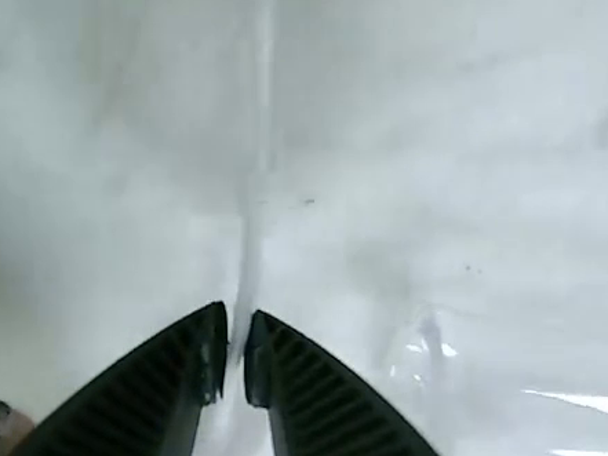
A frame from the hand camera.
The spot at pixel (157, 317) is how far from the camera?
Around 15.2 centimetres.

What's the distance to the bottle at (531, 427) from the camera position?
I'd say 16.7 centimetres.

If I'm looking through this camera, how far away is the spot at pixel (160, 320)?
About 15.2 centimetres from the camera.

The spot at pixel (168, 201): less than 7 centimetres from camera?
no

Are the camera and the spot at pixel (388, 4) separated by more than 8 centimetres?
yes

